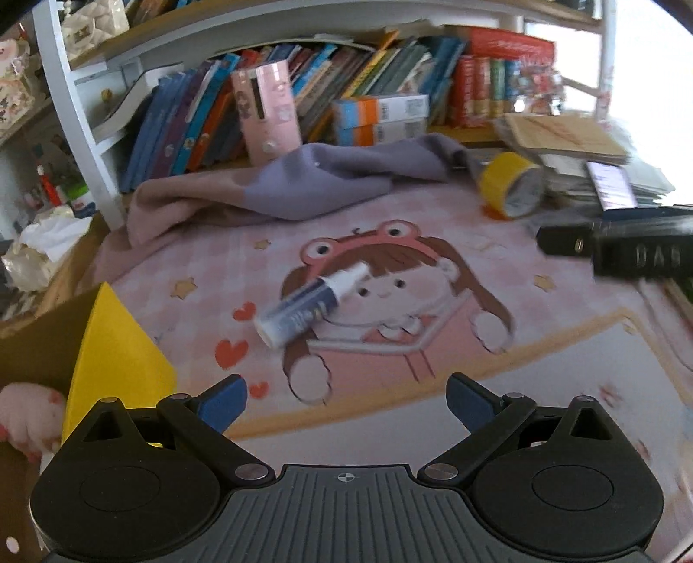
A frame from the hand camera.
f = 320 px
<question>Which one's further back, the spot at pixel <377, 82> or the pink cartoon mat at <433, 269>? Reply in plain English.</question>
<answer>I'd go with the spot at pixel <377, 82>.</answer>
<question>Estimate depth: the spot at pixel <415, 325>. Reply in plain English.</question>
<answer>Depth: 27.9 cm.</answer>
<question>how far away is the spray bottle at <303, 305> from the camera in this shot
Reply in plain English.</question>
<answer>Depth: 26.9 cm.</answer>
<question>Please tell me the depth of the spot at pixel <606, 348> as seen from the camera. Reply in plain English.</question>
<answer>About 23.2 cm from the camera.</answer>
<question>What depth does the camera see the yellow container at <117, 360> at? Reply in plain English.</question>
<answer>I'd estimate 17.4 cm.</answer>
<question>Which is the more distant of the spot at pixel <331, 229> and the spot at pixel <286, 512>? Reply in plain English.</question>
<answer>The spot at pixel <331, 229> sits farther back.</answer>
